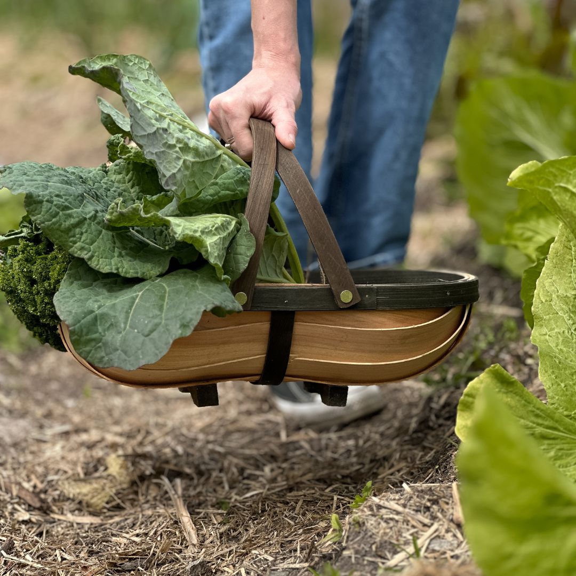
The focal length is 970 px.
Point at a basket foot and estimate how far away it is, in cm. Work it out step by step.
Location: (329, 393)
Edge pixels: (304, 384), (346, 399)
Size in pixels = sqrt((346 - 304)^2 + (399 - 384)^2) = 45 px
True size ≈ 5.0 cm
Distance from the camera = focal length * true size / size in pixels = 970 * 5.0 / 45 = 107.8 cm
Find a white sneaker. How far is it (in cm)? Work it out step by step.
Location: (319, 410)
Edge pixels: (272, 401), (384, 405)
Size in pixels = sqrt((384 - 272)^2 + (405 - 401)^2) = 112 px
True size ≈ 16.2 cm
Distance from the camera = focal length * true size / size in pixels = 970 * 16.2 / 112 = 140.3 cm
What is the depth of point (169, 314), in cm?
91.8
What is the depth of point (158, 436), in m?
1.40
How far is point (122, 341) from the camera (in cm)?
91.3
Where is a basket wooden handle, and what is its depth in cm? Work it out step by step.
Location: (305, 208)
Edge pixels: (250, 120), (340, 306)
Size in pixels = sqrt((340 - 250)^2 + (306 - 120)^2) = 207 px
True size ≈ 21.1 cm
Distance from the camera = focal length * true size / size in pixels = 970 * 21.1 / 207 = 98.9 cm
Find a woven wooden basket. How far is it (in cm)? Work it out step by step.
Location: (311, 312)
Edge pixels: (63, 341), (475, 292)
Size in pixels = sqrt((475 - 63)^2 + (341 - 292)^2) = 415 px
True size ≈ 42.8 cm
Distance from the camera = focal length * true size / size in pixels = 970 * 42.8 / 415 = 100.0 cm
